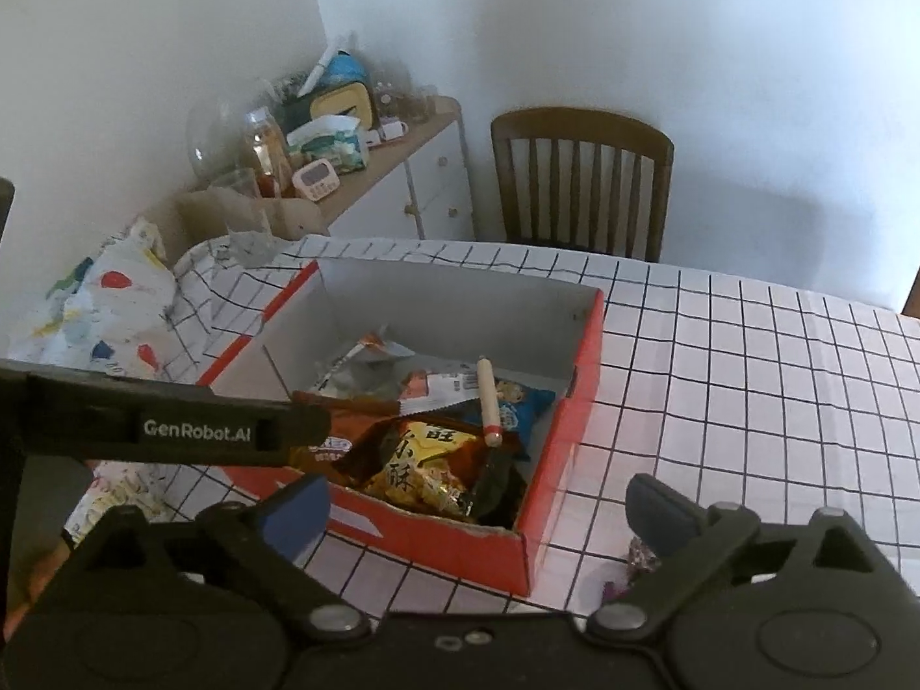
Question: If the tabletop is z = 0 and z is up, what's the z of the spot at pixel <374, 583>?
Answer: It's 0.0 cm up.

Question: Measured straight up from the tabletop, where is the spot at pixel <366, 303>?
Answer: Its height is 5.3 cm.

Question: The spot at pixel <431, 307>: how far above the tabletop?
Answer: It's 5.8 cm up.

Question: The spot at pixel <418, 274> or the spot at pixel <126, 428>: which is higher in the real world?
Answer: It's the spot at pixel <126, 428>.

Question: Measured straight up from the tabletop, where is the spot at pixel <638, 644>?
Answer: It's 25.6 cm up.

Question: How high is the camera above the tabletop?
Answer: The camera is at 31.9 cm.

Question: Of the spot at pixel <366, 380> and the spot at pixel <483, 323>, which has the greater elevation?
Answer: The spot at pixel <483, 323> is higher.

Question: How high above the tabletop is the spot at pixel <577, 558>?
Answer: It's 0.0 cm up.

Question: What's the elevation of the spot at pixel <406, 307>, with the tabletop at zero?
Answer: Its height is 5.4 cm.

